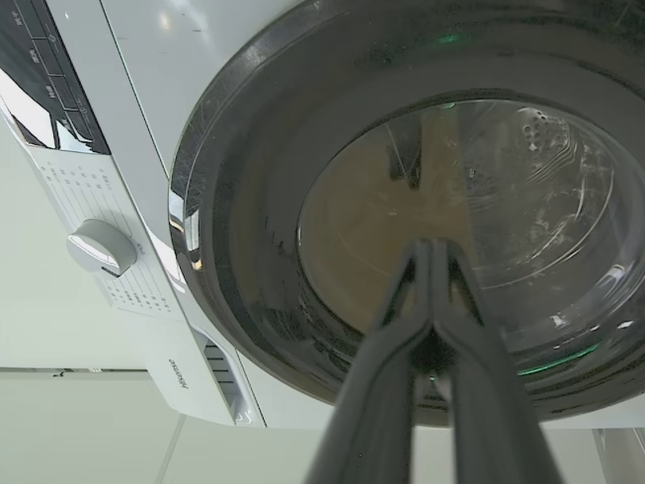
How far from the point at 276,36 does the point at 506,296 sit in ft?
1.120

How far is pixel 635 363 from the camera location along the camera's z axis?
42.7 centimetres

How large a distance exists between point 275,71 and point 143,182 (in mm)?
206

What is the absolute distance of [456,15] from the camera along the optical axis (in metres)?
0.253

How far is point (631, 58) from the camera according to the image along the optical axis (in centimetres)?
24.9

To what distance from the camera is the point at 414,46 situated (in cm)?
26.9

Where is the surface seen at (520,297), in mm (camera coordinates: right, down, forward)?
(203, 58, 482)

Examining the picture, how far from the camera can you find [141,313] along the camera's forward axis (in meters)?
0.577

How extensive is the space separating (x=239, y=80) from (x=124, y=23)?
99mm

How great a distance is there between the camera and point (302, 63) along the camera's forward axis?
28.8 cm

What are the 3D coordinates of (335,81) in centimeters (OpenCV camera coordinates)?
(0.8, -9.6, 29.3)

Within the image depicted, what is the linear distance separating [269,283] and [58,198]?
0.711 ft

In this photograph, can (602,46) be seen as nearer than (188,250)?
Yes

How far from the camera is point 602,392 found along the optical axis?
45.8 centimetres

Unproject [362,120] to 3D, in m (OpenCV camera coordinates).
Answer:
(0.025, -0.079, 0.313)

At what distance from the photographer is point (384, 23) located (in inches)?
10.29

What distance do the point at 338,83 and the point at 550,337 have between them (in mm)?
347

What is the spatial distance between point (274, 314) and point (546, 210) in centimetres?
26.1

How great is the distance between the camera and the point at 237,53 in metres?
0.308
